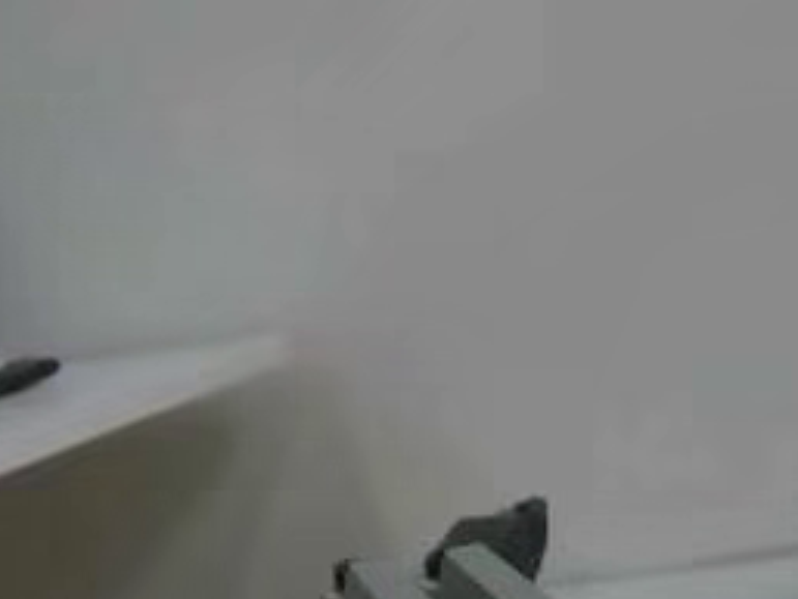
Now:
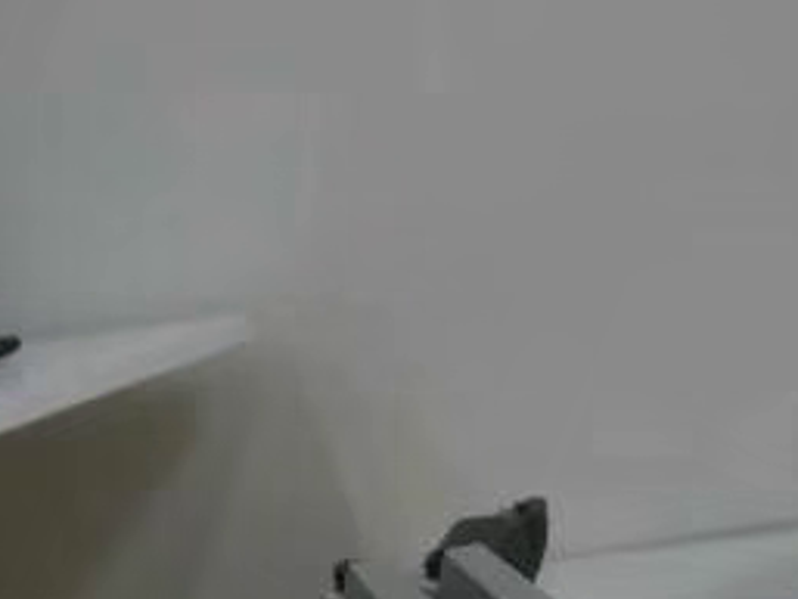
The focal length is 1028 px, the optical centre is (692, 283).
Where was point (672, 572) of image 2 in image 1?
[712, 594]
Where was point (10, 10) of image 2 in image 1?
[47, 33]
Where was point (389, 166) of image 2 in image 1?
[424, 184]
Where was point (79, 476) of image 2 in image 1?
[112, 499]
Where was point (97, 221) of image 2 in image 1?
[132, 243]
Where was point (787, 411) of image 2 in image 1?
out of view
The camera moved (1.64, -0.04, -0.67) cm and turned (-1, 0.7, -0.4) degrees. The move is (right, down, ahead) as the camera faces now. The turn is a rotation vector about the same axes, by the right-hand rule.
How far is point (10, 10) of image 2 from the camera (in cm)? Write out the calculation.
Same point in image 1: (47, 33)
Lens distortion: too large to triangulate
Depth by eye ≈ 71.2 cm
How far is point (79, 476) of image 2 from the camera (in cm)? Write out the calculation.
Same point in image 1: (112, 499)
Lens distortion: small
With the camera's turn undone = (112, 499) rotated by (1, -0.7, 0.4) degrees = (96, 478)
Parallax in x = 96 - 79 = 17 px
Pixels from centre = 96 - 692 = -596 px
Depth = (focal length * move right - pixels from centre * move ahead) / parallax = (1028 * 1.64 - (-596) * (-0.67)) / 17 = (1685.92 - 399.32) / 17 = 1286.6 / 17 = 75.7 cm
